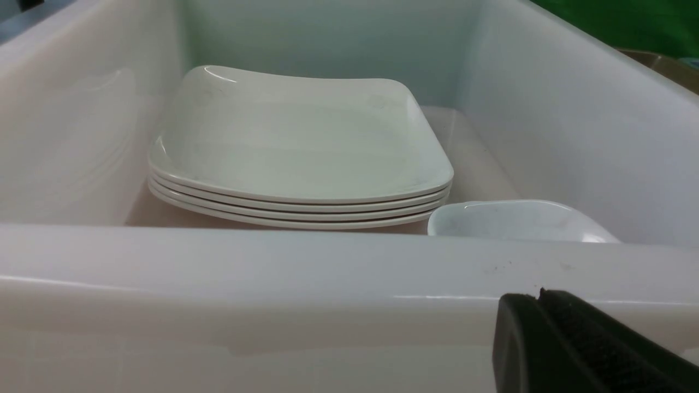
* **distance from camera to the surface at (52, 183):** 271 millimeters
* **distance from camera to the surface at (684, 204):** 282 millimeters
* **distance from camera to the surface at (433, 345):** 144 millimeters
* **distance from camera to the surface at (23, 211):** 247 millimeters
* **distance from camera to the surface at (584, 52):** 379 millimeters
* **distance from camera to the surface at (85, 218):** 309 millimeters
